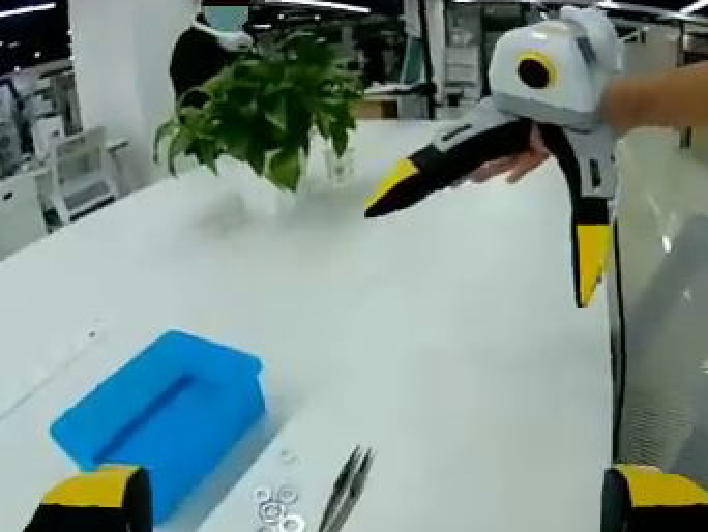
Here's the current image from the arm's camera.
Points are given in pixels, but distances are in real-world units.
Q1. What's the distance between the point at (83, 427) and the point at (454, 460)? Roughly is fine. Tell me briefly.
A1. Somewhere around 31 cm.

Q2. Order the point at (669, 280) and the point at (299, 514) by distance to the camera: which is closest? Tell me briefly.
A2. The nearer one is the point at (299, 514).

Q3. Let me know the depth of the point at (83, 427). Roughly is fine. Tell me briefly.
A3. Approximately 31 cm.

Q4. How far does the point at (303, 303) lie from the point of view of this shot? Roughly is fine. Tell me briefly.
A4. The camera is 53 cm from the point at (303, 303).

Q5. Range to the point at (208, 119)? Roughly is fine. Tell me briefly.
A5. Somewhere near 74 cm.

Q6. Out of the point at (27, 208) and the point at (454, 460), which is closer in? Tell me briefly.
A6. The point at (454, 460) is nearer the lens.

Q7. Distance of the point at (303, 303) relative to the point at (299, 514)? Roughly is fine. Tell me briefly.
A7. About 29 cm apart.

